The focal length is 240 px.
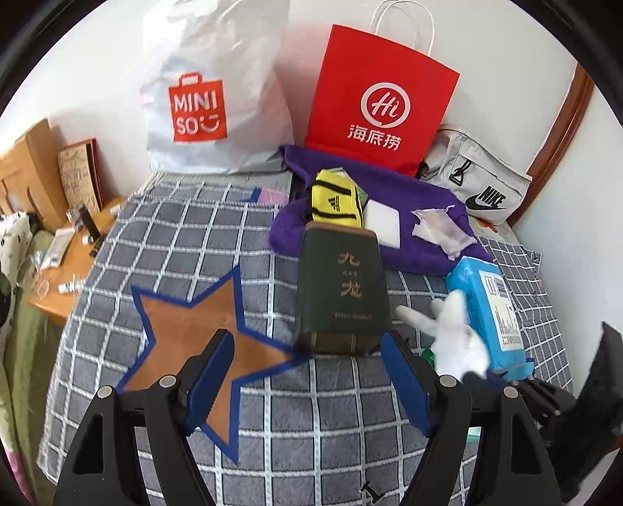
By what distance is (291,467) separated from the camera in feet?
0.506

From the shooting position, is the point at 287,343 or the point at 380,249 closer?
the point at 287,343

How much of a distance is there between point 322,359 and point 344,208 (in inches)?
7.74

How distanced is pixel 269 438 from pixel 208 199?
12.17 inches

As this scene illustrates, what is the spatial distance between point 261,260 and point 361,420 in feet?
0.663

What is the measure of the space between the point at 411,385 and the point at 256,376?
6.22 inches

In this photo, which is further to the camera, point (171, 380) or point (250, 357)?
point (250, 357)

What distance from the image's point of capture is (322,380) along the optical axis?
0.209 m

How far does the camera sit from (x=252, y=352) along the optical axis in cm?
21.2

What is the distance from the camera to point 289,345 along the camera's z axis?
0.223m

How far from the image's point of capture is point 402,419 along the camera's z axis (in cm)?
19.5

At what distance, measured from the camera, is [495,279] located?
0.260 m

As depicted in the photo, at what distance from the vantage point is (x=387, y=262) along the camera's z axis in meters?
0.291

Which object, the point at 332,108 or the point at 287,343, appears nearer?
the point at 287,343

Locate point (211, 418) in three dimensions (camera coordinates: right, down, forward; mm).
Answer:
(-83, 128, 167)

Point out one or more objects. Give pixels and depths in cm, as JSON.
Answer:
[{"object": "grey checked bedspread", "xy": [163, 240], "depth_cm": 26.3}, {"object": "green box", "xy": [342, 296], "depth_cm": 19.5}]

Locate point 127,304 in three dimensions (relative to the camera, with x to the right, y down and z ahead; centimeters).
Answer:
(-19.2, 3.7, 20.2)

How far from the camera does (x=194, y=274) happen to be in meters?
0.246
